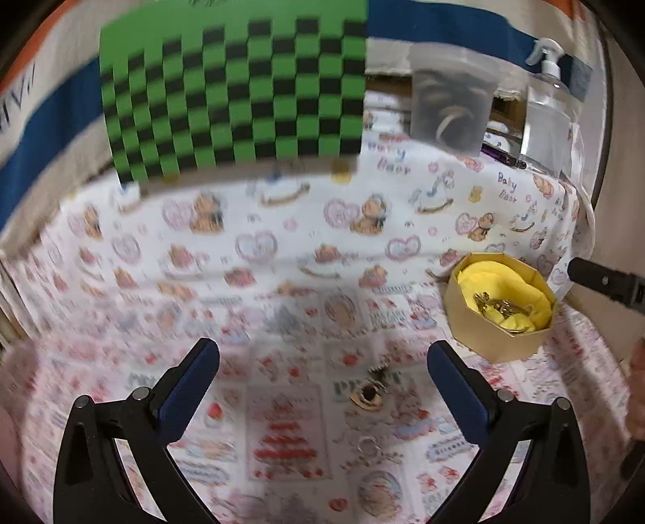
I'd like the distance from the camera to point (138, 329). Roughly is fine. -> Estimated at 0.20 m.
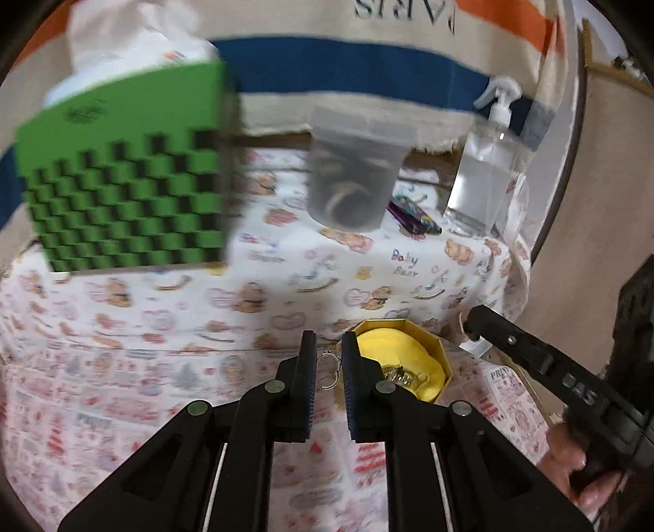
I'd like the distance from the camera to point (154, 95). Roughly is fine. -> Estimated at 0.08 m.
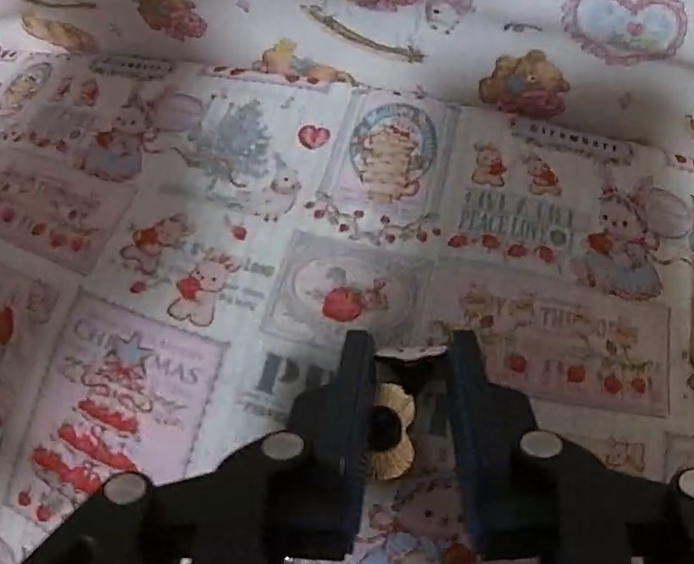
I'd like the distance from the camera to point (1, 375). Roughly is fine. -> Estimated at 0.14 m.
